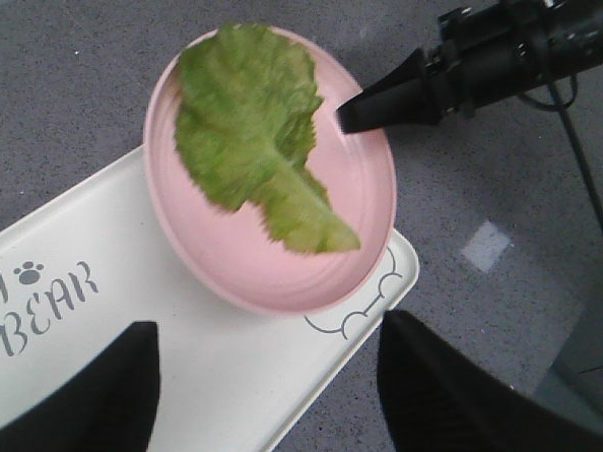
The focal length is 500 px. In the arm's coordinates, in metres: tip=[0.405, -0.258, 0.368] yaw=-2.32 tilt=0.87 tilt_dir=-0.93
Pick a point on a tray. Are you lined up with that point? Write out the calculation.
Tray: pixel (51, 288)
Spot straight below the gripper: (173, 436)
Offset right in the picture ≈ -0.104 m
Offset up in the picture ≈ 0.106 m
Picture right, in the arm's axes = (cos(yaw), sin(yaw)) = (cos(-2.32), sin(-2.32)) = (-0.681, -0.732)
Picture up, in the arm's axes = (-sin(yaw), cos(yaw)) = (0.732, -0.681)
Move = offset right × picture right + offset up × picture up = -0.104 × (-0.681, -0.732) + 0.106 × (0.732, -0.681) = (0.148, 0.004) m
Target = tip + move = (0.405, -0.258) + (0.148, 0.004) = (0.553, -0.254) m
Distance to move = √(0.148² + 0.004²) = 0.148 m
Lined up (within 0.02 m)? 0.148 ≥ 0.02, so no
